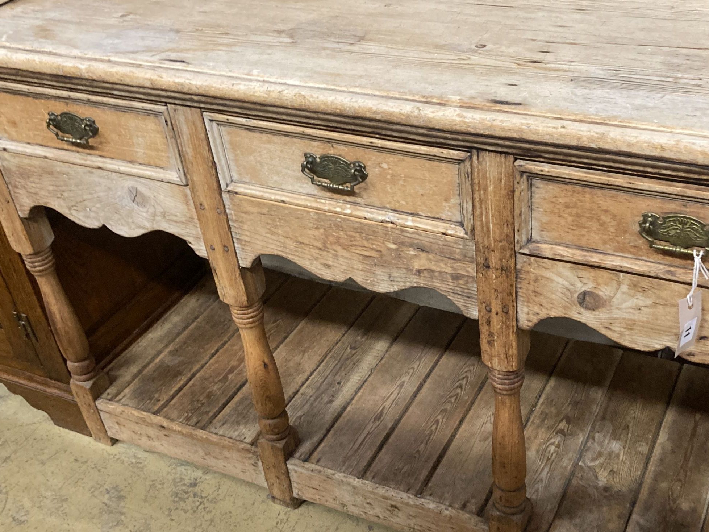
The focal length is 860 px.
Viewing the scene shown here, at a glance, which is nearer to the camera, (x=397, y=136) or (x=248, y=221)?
(x=397, y=136)

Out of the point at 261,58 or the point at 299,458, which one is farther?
the point at 299,458

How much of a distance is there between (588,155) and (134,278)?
153cm

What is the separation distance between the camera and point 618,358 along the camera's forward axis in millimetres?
2052

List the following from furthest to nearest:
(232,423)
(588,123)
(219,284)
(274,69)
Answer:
(232,423), (219,284), (274,69), (588,123)

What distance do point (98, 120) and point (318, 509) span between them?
3.26ft

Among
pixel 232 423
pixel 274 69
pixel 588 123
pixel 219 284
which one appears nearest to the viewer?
pixel 588 123

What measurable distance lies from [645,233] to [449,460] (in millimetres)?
868

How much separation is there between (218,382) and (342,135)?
103cm

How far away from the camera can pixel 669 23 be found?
1.37 m

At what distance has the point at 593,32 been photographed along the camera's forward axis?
136cm

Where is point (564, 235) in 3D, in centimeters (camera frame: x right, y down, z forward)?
(31, -4, 124)

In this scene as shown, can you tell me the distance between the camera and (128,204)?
5.48 ft

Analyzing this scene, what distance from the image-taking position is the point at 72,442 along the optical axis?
7.55 feet

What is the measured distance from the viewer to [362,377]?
6.97 feet

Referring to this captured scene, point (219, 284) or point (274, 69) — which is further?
point (219, 284)

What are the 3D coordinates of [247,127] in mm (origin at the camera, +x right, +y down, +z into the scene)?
(-172, -224, 1431)

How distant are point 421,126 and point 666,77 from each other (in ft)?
1.15

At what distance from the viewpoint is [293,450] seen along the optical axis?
195cm

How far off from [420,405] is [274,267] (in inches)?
29.8

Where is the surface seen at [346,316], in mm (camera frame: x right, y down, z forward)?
(-20, 138, 2338)

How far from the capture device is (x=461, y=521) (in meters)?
1.74

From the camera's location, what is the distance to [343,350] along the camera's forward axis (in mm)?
2219
